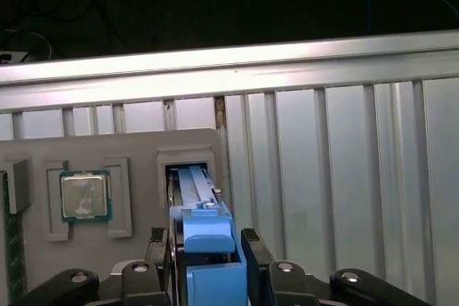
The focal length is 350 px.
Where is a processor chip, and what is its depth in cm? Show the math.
Location: (84, 189)
Edge pixels: (84, 172), (86, 221)
Size in the image = √((86 − 84)² + (221 − 172)²) = 49 px
Actual size ≈ 3.6 cm
Distance = focal length × actual size ÷ size in the image = 350 × 3.6 ÷ 49 = 25.7 cm
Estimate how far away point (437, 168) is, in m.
0.280
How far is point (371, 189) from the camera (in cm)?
28.0
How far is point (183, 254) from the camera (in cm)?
12.5
